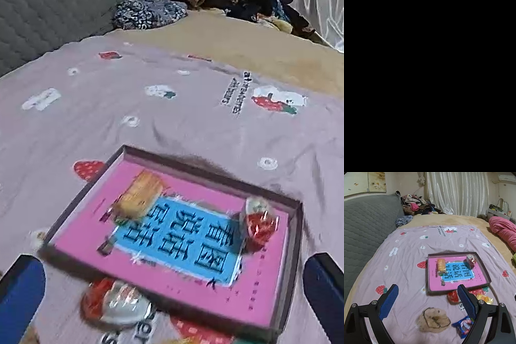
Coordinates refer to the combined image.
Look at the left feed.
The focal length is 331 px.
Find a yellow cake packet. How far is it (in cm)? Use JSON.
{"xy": [139, 199], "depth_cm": 45.7}
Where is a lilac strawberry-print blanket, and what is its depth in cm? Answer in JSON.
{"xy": [286, 154], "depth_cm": 61.5}
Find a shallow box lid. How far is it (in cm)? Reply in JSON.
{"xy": [294, 245], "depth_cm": 43.3}
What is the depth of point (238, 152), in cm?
60.2
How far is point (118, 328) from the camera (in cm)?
33.2
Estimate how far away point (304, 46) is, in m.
1.368
